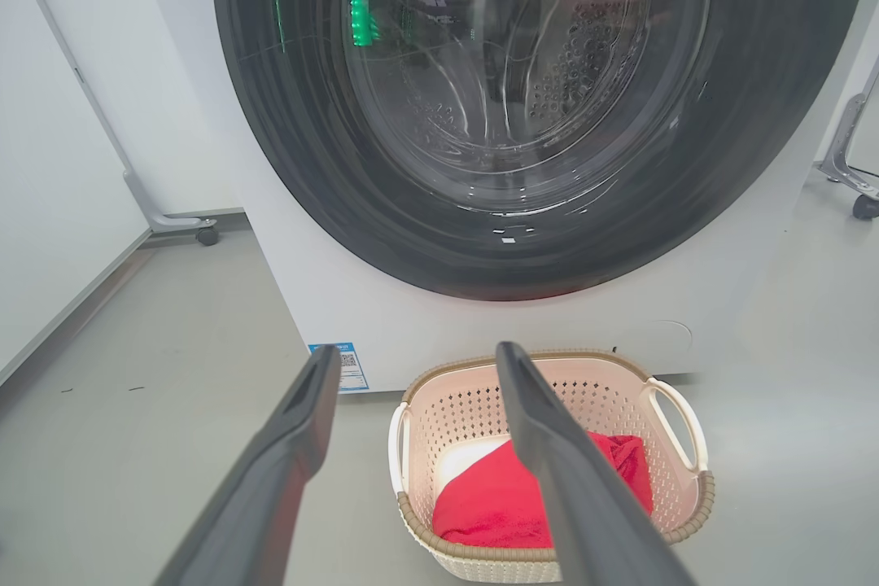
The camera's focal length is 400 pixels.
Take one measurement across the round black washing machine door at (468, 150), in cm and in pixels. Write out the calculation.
True size: about 42.0 cm
Edges: (262, 150), (779, 150)
Size in the image = 779 - 262 = 517 px
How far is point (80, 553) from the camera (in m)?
0.47
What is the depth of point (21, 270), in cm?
68.5
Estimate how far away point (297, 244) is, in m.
0.43
